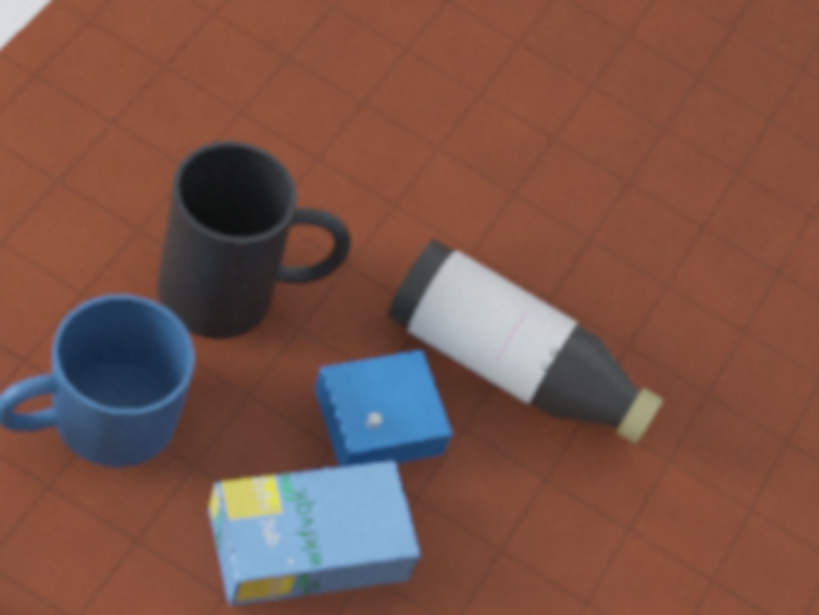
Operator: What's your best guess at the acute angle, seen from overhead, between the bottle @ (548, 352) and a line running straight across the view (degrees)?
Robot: 30 degrees
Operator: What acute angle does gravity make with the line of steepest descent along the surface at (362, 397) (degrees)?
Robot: 90 degrees
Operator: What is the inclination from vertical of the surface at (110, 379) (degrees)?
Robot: 90 degrees
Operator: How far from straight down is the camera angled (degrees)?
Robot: 35 degrees
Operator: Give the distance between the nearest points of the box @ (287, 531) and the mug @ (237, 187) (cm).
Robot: 10.6 cm
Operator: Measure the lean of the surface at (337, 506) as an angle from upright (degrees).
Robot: 90 degrees
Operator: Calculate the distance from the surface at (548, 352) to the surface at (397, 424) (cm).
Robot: 9.6 cm
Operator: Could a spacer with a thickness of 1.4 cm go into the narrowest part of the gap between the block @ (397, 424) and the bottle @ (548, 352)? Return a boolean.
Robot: False
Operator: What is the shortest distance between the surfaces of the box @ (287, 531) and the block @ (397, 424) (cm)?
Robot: 1.2 cm
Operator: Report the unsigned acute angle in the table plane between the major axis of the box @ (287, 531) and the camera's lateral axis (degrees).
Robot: 14 degrees
